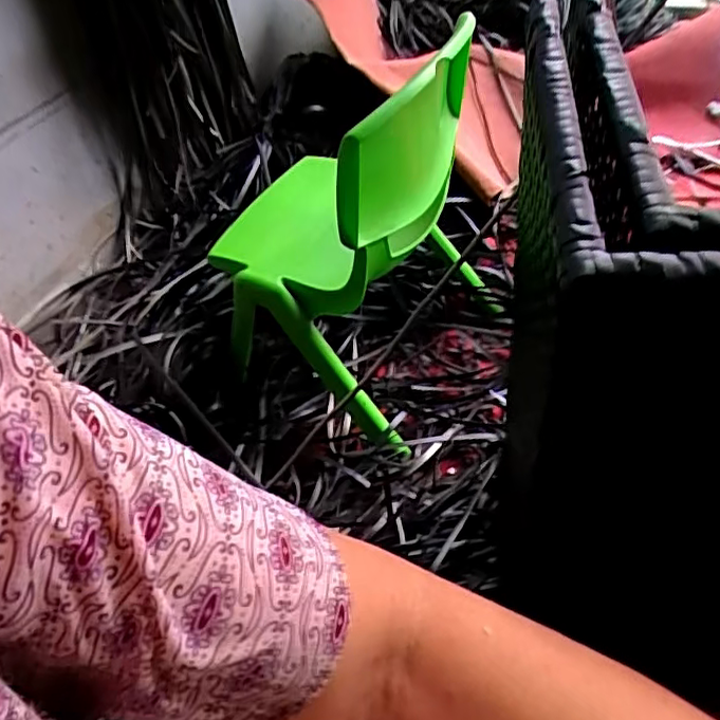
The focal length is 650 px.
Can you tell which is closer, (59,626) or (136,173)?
(59,626)

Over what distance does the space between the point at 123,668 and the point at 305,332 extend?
0.71m

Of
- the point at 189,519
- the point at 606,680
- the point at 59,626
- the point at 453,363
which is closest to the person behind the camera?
the point at 59,626

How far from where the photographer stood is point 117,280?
1.33 metres

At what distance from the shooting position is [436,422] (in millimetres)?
999

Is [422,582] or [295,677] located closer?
[295,677]

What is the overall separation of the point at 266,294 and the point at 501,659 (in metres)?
0.69

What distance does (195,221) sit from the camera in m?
1.38

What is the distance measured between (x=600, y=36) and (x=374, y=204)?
0.33m

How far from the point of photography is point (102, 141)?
1.34 meters

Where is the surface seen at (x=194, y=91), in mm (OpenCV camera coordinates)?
(-359, -581, 1403)

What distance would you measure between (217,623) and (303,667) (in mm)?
42

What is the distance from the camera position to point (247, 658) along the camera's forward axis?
212mm

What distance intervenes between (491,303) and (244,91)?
95.1 cm

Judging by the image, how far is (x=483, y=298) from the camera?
1156mm

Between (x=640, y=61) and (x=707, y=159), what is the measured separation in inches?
13.48

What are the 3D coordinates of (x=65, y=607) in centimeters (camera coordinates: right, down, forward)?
(-8.2, 6.9, 18.0)

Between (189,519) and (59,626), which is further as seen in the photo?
(189,519)

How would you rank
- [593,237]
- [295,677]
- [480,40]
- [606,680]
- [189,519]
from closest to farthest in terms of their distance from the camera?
[189,519]
[295,677]
[606,680]
[593,237]
[480,40]

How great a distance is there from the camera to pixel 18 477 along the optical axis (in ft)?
0.55

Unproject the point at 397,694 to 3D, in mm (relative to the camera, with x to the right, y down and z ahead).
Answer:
(15, 131, 256)

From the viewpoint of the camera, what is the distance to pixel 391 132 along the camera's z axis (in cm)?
65.7

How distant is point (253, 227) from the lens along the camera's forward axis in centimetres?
103.5
